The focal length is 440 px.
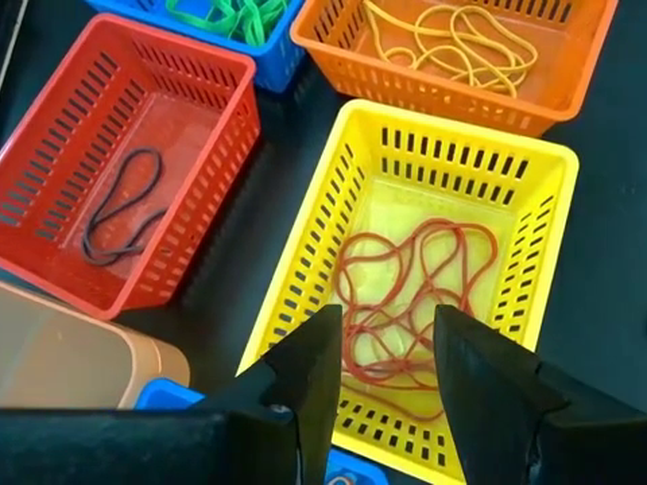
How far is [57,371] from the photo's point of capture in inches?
10.44

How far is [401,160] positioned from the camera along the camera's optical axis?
0.783 ft

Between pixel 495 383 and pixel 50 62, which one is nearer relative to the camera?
pixel 495 383

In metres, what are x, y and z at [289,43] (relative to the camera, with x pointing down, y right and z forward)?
(-0.115, -0.019, 0.254)

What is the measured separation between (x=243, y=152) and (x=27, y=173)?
0.123 m

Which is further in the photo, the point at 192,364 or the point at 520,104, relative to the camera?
the point at 192,364

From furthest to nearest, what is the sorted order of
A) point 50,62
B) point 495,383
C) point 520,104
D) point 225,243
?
point 50,62 → point 225,243 → point 520,104 → point 495,383

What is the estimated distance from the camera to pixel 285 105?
29.2cm

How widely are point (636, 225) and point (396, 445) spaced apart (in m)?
0.175

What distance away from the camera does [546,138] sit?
0.250 m

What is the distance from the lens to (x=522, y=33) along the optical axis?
268 millimetres

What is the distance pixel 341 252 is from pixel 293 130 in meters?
0.093

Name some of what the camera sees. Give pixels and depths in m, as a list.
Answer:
- yellow basket (530, 216): 0.213 m

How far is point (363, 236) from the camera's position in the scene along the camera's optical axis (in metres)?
0.248

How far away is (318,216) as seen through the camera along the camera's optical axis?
213 millimetres

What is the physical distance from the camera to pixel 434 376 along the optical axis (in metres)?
0.222

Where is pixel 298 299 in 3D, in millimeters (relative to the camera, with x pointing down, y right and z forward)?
(28, -12, 217)

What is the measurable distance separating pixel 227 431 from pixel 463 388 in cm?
6.1
